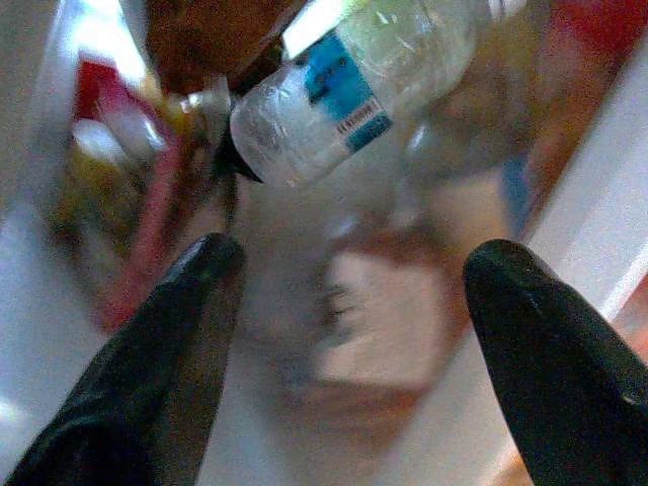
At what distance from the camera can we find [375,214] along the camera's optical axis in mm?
266

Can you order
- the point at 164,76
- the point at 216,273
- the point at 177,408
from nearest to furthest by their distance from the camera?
the point at 177,408 → the point at 216,273 → the point at 164,76

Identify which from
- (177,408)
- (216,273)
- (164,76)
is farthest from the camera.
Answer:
(164,76)

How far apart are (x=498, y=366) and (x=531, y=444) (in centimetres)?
1.6

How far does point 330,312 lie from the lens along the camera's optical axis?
240 millimetres

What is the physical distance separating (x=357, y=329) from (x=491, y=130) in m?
0.14

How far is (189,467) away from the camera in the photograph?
67 mm

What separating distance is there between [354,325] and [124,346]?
0.18 metres

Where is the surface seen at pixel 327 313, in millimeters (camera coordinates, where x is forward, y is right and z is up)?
(242, 1, -42)

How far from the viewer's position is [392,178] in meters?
0.27

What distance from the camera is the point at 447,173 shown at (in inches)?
10.20

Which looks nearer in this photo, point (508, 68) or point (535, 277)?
point (535, 277)

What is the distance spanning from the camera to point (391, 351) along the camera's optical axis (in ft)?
0.74

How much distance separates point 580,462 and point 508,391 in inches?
0.78

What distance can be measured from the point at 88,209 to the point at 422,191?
20.9 centimetres

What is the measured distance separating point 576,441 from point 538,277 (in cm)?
2.8

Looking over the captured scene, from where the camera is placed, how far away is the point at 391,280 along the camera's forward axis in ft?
0.79

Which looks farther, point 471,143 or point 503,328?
point 471,143

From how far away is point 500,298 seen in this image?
0.274 feet

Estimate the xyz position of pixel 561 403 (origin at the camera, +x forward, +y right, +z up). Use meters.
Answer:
(0.065, 0.037, -0.026)

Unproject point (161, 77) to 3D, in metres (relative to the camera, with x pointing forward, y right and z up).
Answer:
(0.218, -0.088, 0.087)

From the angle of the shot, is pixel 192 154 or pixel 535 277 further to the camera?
pixel 192 154

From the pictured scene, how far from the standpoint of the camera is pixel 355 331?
0.756 feet
